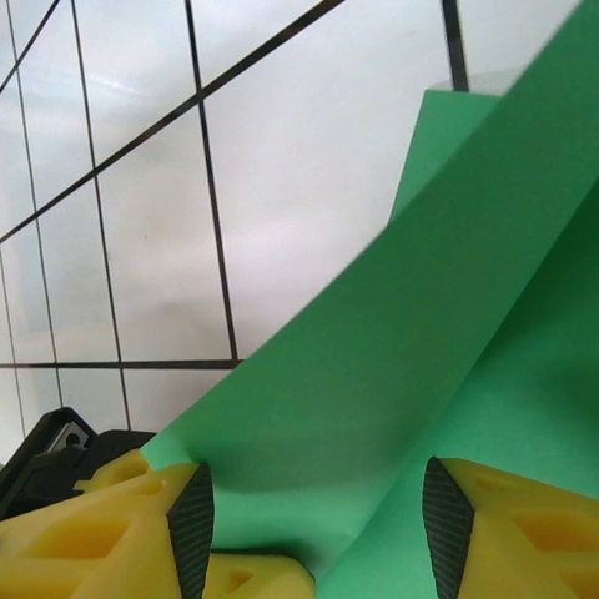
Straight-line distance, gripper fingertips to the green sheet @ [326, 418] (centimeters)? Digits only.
1.4

